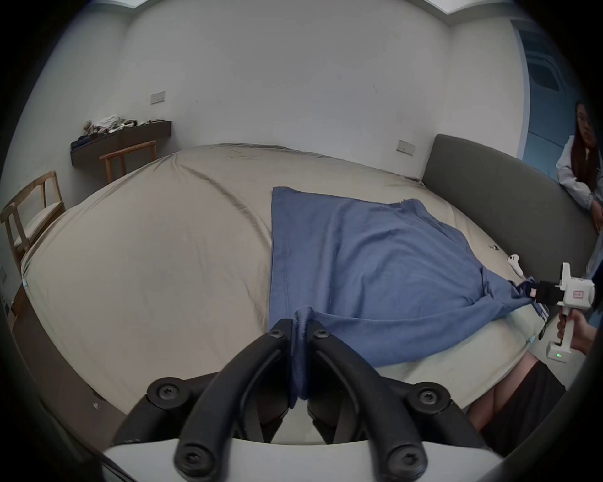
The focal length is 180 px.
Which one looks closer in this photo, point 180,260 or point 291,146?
point 180,260

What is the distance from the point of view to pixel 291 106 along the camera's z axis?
1.059 meters

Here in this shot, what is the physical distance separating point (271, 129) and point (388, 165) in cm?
100.0

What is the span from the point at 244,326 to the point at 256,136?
4.535 ft

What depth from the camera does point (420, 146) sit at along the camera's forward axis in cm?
118.8

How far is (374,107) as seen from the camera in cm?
103.9

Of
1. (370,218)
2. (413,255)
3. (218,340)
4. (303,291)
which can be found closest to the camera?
(218,340)

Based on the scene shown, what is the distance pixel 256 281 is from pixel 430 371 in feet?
0.855

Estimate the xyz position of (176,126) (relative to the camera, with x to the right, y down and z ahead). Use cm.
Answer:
(-105.7, -97.8, 106.1)

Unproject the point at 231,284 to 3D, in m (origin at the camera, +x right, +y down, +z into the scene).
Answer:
(-0.094, 0.057, 0.224)

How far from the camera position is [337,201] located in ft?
1.566

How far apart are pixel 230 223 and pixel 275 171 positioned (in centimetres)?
43.8

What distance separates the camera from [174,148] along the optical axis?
1171 mm

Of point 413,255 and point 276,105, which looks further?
point 276,105

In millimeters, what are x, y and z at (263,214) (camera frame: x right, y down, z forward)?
(-85, -61, 386)

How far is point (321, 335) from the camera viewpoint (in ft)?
0.273

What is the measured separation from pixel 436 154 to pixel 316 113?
1044mm

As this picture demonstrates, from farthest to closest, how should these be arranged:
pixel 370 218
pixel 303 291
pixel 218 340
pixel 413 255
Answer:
1. pixel 370 218
2. pixel 413 255
3. pixel 303 291
4. pixel 218 340

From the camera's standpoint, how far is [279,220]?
1.196 ft

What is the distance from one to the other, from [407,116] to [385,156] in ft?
1.353

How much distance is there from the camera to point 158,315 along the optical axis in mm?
161

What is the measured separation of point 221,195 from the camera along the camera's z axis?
435 millimetres
